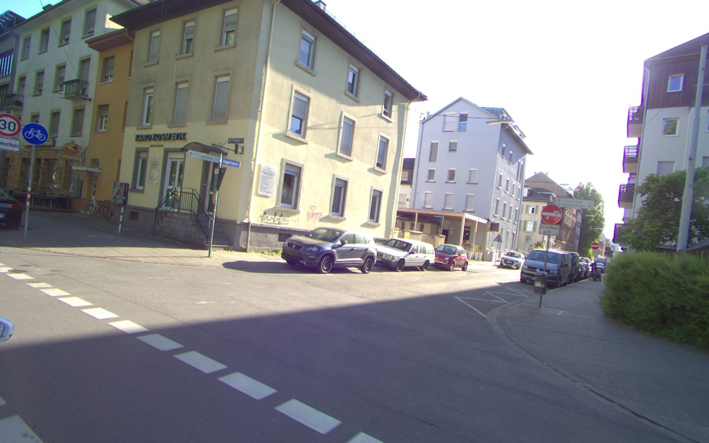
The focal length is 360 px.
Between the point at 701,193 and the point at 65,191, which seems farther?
the point at 65,191

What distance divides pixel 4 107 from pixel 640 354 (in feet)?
145

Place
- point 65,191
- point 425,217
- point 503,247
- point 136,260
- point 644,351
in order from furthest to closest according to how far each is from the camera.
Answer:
point 503,247
point 425,217
point 65,191
point 136,260
point 644,351

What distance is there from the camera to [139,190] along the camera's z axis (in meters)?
17.8

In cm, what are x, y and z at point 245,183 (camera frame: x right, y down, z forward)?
(-422, -177, 1393)

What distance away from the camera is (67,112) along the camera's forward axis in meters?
24.1

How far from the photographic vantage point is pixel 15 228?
12460 mm

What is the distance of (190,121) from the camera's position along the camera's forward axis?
1564cm

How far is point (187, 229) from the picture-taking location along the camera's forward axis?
1339 centimetres

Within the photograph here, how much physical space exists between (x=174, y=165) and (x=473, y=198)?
99.5 ft

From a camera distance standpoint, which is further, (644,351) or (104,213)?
(104,213)

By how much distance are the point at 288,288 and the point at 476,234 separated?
3282 centimetres

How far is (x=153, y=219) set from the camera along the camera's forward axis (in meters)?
16.7

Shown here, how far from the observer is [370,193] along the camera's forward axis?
806 inches

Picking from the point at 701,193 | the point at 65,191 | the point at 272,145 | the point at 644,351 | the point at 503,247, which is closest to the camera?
the point at 644,351

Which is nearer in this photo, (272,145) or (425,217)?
(272,145)

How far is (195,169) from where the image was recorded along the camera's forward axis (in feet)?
50.1

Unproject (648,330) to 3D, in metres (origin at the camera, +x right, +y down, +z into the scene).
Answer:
(6.55, 2.15, 8.17)

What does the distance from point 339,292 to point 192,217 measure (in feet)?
24.1

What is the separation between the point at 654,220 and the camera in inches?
728

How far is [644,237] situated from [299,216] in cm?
1757

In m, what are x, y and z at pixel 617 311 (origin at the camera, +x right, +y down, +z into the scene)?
(6.61, 1.95, 9.20)

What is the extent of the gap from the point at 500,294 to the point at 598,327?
203 inches
